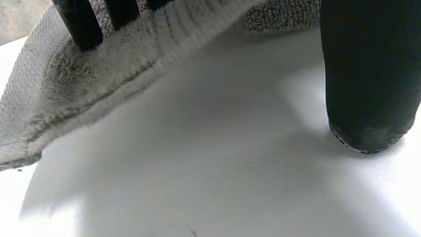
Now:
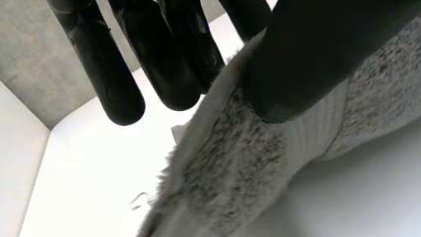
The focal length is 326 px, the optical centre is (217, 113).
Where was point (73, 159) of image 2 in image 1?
out of view
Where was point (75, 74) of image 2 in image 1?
out of view
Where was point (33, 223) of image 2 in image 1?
out of view
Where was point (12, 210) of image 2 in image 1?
out of view
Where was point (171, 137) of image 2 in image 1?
hidden
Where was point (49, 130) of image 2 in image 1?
out of view
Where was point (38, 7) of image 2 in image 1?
out of view
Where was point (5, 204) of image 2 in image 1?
out of view
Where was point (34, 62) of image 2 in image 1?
out of view
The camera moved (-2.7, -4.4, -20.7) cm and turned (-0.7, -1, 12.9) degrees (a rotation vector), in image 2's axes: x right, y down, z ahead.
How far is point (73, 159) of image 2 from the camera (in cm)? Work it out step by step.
Match in image 1: out of view, so can't triangulate
Depth ≈ 56.8 cm
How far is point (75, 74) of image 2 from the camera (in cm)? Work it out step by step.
Match in image 1: out of view, so can't triangulate
Depth ≈ 75.5 cm
